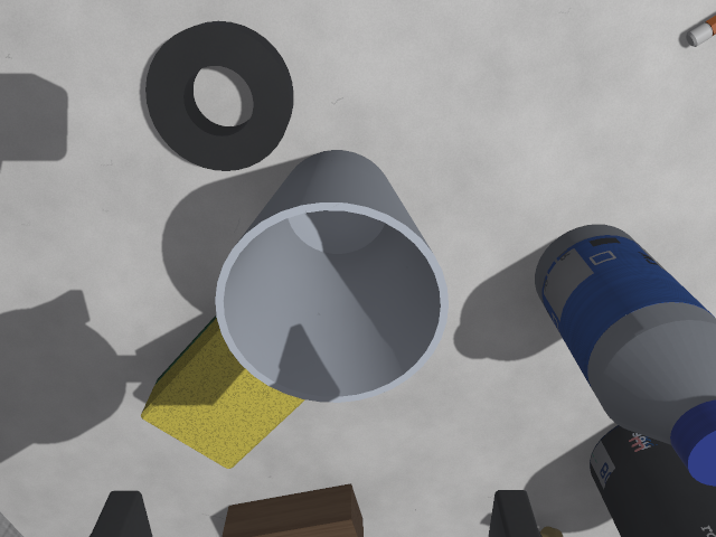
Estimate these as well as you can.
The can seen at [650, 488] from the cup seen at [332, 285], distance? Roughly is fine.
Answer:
Approx. 0.22 meters
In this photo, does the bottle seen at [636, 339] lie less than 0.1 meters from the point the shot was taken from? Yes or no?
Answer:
No
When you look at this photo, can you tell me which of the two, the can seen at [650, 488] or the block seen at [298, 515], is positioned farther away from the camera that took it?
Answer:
The block
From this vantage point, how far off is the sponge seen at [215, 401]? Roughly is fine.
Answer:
Approx. 0.33 meters
